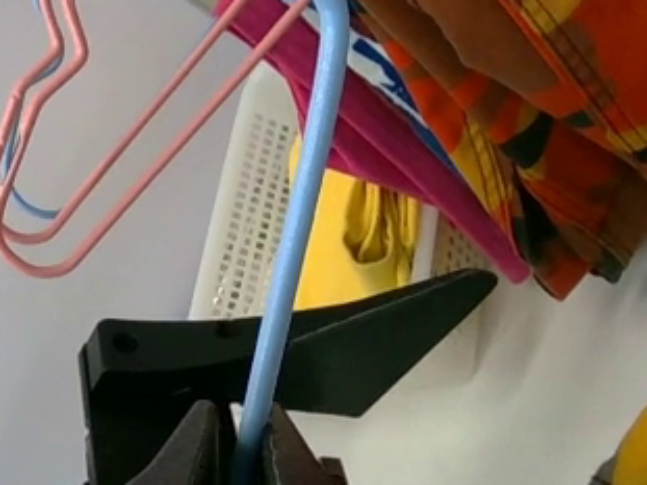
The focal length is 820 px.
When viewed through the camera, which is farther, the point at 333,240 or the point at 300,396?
the point at 333,240

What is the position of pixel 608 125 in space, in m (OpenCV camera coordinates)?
(0.115, -0.047, 0.347)

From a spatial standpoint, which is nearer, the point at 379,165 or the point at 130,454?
the point at 130,454

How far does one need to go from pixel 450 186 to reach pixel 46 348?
53.0 cm

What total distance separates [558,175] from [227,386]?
21.2 centimetres

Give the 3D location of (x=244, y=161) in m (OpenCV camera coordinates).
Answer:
(-0.075, -0.074, 0.764)

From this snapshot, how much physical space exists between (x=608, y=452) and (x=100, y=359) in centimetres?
34.8

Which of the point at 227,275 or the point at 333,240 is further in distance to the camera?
the point at 227,275

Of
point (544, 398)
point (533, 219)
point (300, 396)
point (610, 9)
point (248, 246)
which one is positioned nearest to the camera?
point (300, 396)

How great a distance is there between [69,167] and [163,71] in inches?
5.46

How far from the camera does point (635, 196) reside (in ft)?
1.403

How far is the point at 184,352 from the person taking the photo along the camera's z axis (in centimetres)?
24.3

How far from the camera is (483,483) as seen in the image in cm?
53.3

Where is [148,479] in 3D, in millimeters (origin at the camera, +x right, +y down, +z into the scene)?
(-22, 30, 99)

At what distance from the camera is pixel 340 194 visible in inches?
20.81

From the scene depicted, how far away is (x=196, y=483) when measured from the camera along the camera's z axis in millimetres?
100

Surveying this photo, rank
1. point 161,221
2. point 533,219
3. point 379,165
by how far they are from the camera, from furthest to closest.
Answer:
point 161,221 → point 379,165 → point 533,219

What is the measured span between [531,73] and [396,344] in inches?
5.50

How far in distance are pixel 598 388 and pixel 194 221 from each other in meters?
0.507

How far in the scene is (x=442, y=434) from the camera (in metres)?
0.577

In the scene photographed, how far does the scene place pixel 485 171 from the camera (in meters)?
0.383

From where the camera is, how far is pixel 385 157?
17.62 inches

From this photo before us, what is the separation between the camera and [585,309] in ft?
1.753
